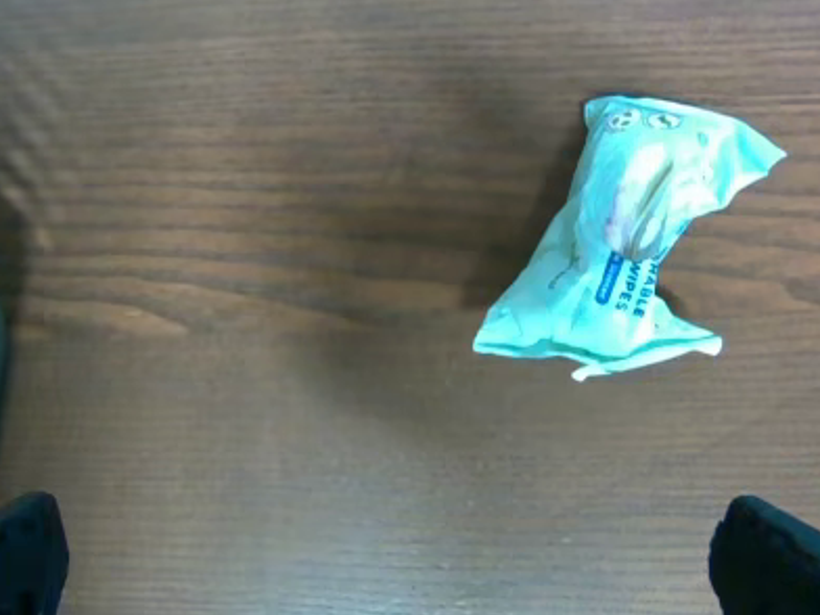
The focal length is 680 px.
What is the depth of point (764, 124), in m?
0.282
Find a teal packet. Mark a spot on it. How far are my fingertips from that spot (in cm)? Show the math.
Where the fingertips would meet: pixel (377, 535), depth ≈ 9.5 cm
Teal packet: pixel (674, 155), depth ≈ 24.0 cm
Forward = object depth − fingertip depth = 24.0 − 9.5 = 14.5 cm
Right of the fingertips ≈ 10.4 cm
Down from the fingertips ≈ -8.3 cm
Straight-line distance = √(forward² + right² + down²) = √(14.5² + 10.4² + (-8.3)²) = 19.7 cm
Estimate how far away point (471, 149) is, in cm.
29.0
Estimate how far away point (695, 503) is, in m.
0.248
